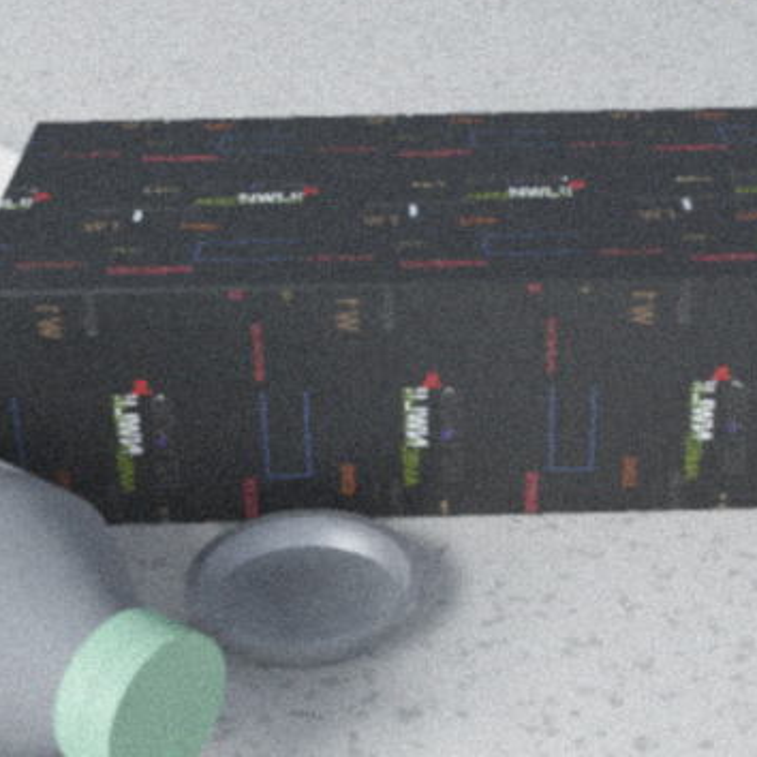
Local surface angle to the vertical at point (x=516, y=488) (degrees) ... 0
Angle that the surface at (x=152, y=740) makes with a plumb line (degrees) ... 0
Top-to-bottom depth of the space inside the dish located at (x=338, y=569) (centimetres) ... 0.6
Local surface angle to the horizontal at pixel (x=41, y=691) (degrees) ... 70
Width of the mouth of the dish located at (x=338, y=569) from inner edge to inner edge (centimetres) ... 4.6
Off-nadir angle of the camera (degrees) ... 61
